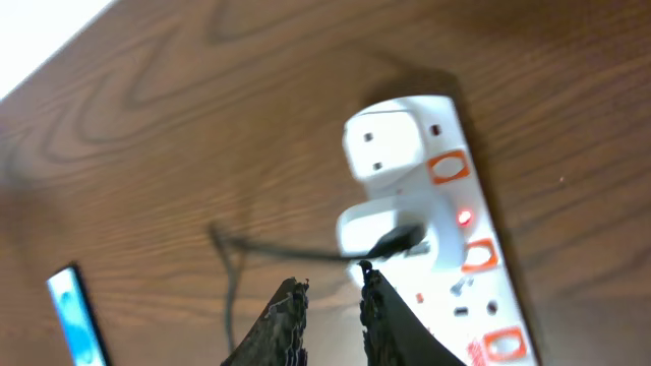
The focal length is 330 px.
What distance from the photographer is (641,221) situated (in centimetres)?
17.6

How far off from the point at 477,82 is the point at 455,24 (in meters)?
0.039

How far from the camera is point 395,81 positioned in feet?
0.742

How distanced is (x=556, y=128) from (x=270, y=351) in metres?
0.202

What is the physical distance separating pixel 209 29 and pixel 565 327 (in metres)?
0.348

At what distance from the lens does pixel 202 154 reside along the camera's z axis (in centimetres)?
31.3

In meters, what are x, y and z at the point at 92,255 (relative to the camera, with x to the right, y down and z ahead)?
(-0.294, 0.095, 0.417)

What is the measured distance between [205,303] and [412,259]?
0.802 feet

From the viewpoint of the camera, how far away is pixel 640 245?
17.7cm

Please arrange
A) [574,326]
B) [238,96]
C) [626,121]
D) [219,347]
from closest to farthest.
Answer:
[626,121], [574,326], [238,96], [219,347]

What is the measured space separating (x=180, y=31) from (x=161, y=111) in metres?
0.080

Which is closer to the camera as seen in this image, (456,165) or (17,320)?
(456,165)

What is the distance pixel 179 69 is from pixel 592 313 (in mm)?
369

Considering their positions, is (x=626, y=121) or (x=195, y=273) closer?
(x=626, y=121)

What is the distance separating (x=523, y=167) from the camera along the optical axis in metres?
0.197

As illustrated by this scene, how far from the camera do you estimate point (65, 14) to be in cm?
34.8

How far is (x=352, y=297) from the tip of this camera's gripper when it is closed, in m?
0.175

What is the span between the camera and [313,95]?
0.836 ft

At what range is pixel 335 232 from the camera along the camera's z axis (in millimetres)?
259

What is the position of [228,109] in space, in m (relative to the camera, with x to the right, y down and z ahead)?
(-0.084, -0.064, 0.293)

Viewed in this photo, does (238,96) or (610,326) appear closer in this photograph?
(610,326)

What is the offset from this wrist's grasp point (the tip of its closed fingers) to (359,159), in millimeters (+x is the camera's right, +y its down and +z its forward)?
(24, -49, 118)

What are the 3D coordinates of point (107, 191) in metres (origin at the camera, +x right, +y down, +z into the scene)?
(-0.255, 0.012, 0.388)

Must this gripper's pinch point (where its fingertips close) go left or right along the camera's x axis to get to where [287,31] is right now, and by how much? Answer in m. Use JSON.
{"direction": "left", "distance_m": 0.027}

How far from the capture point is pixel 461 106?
0.687ft

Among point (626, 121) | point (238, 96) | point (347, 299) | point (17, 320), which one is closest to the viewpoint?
point (626, 121)

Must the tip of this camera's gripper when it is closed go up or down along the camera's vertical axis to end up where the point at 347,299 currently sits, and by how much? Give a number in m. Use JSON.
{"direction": "down", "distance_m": 0.058}
